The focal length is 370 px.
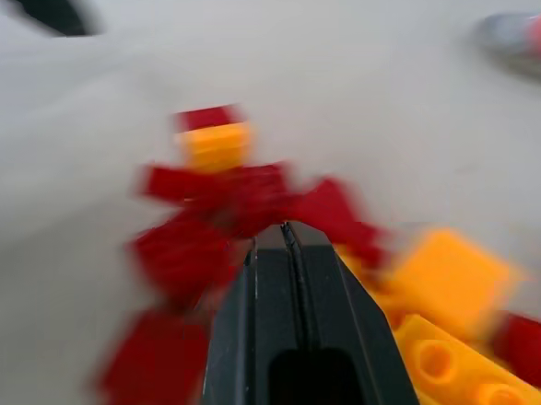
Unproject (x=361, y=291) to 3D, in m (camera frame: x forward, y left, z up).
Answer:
(0.069, -0.017, -0.017)

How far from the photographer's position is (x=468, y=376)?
4.02 inches

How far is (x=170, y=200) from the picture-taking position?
16.1cm

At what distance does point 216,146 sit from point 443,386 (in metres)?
0.13

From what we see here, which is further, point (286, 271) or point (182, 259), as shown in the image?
point (182, 259)

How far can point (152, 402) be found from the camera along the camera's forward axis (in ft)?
0.36

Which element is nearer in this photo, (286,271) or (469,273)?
(286,271)

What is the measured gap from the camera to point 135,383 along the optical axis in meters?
0.11

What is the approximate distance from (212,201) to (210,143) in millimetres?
27

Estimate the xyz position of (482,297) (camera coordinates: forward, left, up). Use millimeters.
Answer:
(123, -72, -32)

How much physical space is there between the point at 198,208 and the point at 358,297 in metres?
0.10

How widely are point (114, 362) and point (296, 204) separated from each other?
0.292ft

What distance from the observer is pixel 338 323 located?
0.06 metres

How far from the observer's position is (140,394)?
11.0 centimetres

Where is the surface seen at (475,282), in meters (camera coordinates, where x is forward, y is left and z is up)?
(0.125, -0.071, -0.028)

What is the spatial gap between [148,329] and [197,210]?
5.2 cm

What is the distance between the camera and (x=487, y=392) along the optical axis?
0.10 metres

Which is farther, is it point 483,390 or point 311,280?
point 483,390

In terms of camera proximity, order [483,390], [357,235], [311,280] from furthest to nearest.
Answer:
[357,235], [483,390], [311,280]

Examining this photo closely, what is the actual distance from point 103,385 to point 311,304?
87mm

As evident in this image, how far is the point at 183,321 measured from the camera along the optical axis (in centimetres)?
13.2

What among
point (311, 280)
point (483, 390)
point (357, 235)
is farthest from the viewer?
point (357, 235)

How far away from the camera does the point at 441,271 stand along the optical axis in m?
0.13
